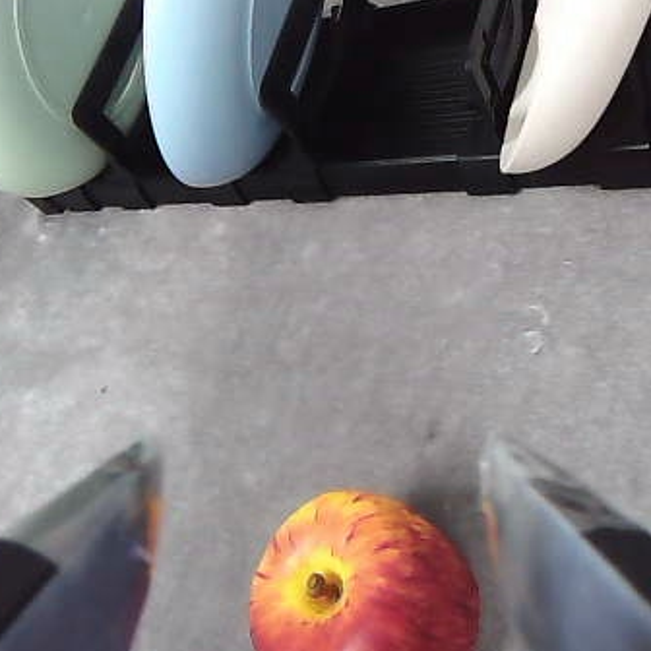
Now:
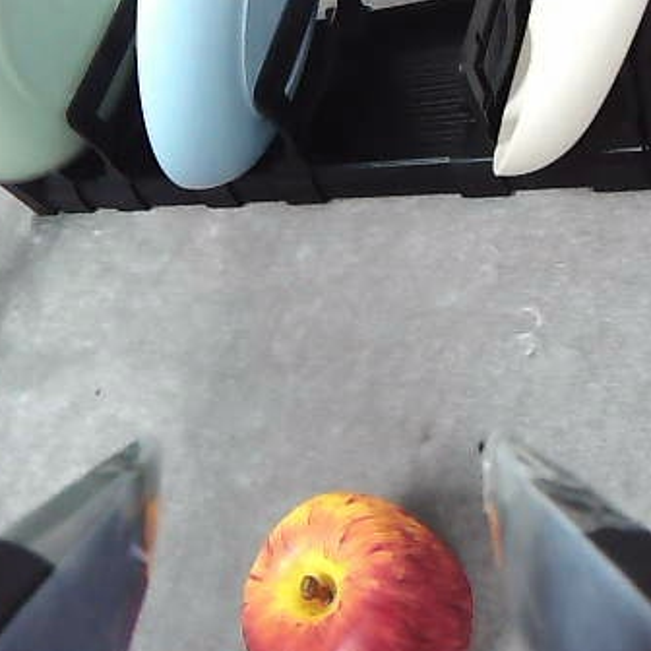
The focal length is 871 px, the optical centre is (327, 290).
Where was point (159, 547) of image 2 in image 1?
[164, 545]
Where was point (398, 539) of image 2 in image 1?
[404, 537]
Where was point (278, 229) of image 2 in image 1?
[283, 227]
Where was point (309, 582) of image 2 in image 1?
[315, 580]
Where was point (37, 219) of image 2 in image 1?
[43, 218]
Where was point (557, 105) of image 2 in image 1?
[564, 103]
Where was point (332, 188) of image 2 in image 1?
[338, 186]
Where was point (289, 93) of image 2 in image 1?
[295, 92]
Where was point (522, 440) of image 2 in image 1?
[524, 439]
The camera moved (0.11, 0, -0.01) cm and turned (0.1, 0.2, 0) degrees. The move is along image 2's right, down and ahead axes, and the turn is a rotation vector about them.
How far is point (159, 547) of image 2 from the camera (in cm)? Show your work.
Match in image 1: (164, 545)
Lens distortion: small
Corrected for the turn = (164, 545) rotated by (-0.1, -0.2, 0) degrees = (161, 547)
Disparity in x = 161 - 159 = 2 px, too small to triangulate
Depth by eye ≈ 38.7 cm
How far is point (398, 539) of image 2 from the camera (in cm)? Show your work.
Match in image 1: (404, 537)
Lens distortion: small
Corrected for the turn = (404, 537) rotated by (-0.1, -0.2, 0) degrees = (401, 539)
Disparity in x = 401 - 398 = 3 px, too small to triangulate
Depth by eye ≈ 27.3 cm
